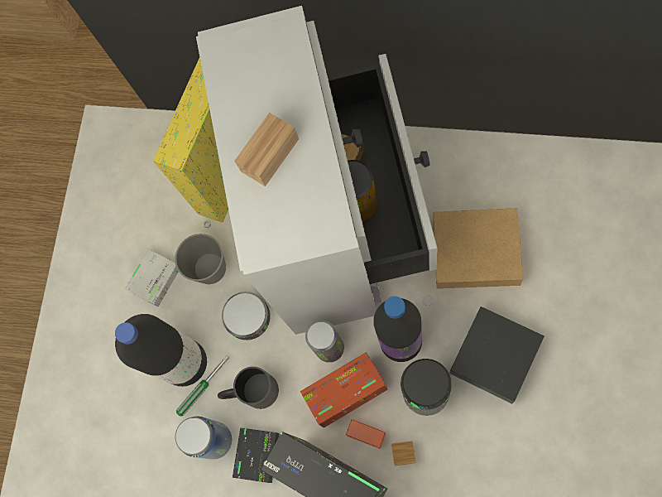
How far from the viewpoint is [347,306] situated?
1393 mm

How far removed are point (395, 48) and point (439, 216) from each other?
368 mm

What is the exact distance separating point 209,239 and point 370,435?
45.2cm

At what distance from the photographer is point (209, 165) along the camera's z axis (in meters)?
1.432

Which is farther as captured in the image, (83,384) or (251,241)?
(83,384)

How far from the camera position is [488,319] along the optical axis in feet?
4.721

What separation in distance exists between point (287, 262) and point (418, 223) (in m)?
0.273

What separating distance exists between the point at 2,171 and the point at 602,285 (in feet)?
6.529

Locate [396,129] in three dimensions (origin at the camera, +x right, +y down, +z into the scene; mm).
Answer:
(105, -189, 1320)

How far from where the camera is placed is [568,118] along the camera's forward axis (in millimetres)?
1830

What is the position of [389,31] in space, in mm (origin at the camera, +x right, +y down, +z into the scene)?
(111, -411, 1572)

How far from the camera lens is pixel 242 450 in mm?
1441

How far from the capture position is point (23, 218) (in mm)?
2631

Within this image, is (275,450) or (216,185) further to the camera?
(216,185)

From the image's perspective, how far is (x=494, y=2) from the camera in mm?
1435

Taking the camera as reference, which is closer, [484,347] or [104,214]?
[484,347]

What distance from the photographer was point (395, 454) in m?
1.402
